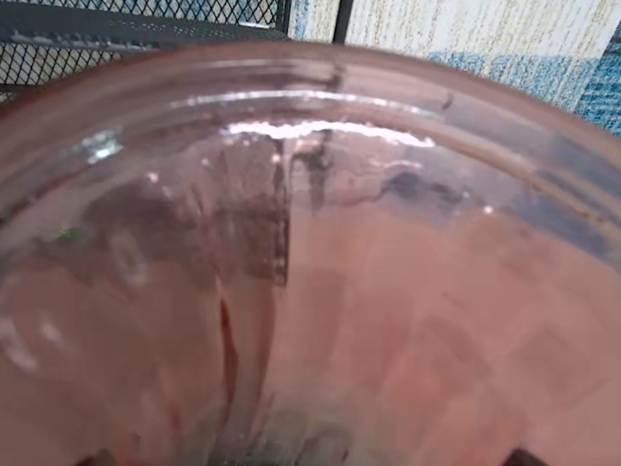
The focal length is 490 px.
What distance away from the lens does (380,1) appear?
285mm

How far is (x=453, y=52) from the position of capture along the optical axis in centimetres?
31.6

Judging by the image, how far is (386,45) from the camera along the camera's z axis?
305 mm

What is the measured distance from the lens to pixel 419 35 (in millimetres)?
304

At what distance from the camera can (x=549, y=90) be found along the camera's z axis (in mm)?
350

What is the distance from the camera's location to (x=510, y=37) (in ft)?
1.03

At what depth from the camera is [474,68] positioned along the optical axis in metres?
0.33
